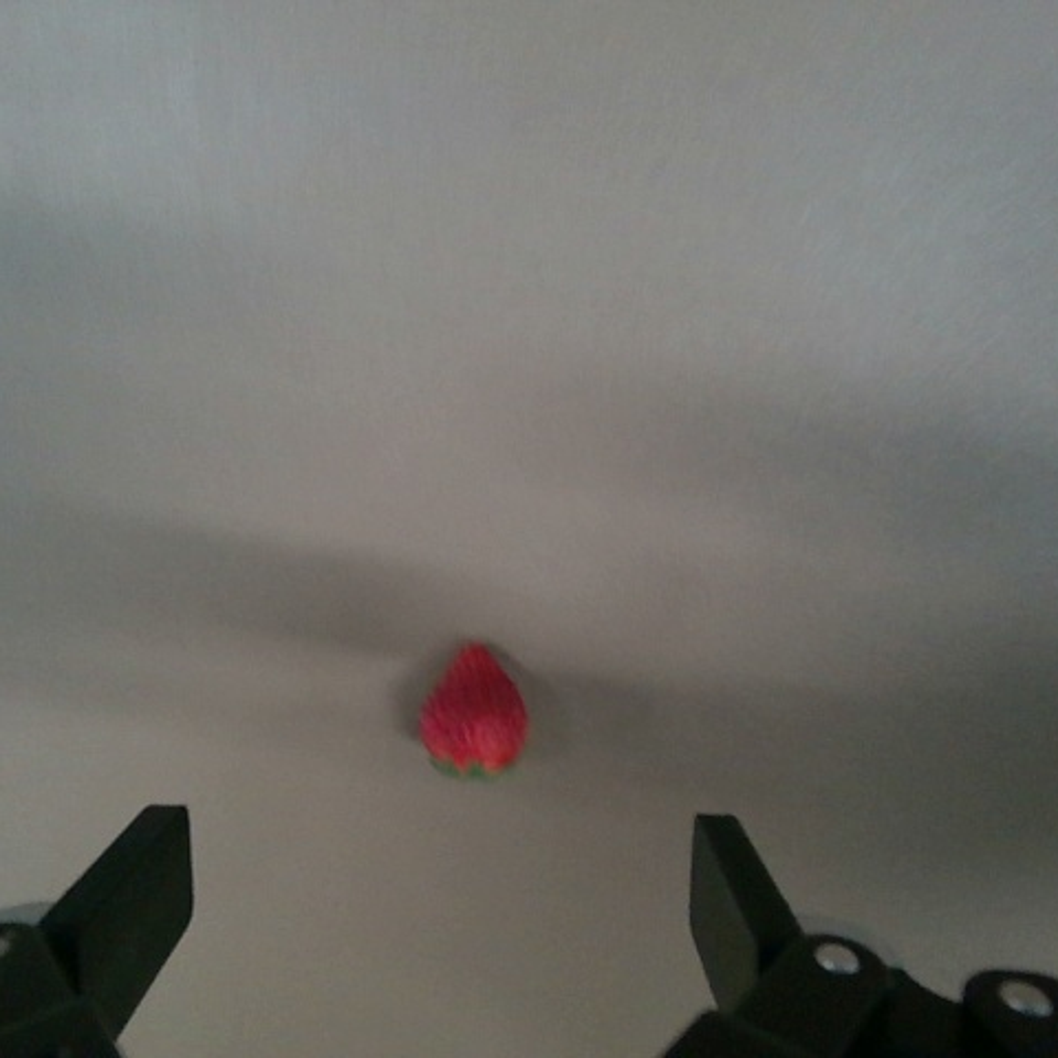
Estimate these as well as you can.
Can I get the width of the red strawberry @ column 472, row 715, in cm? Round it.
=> 3 cm
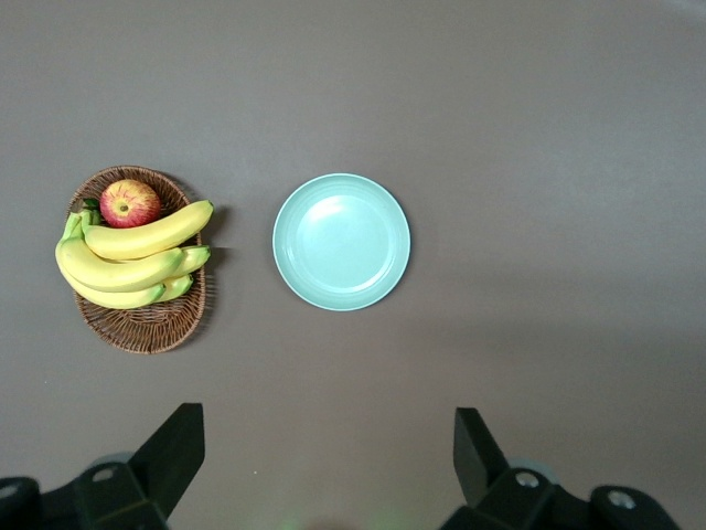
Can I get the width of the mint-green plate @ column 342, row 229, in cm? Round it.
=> 20 cm
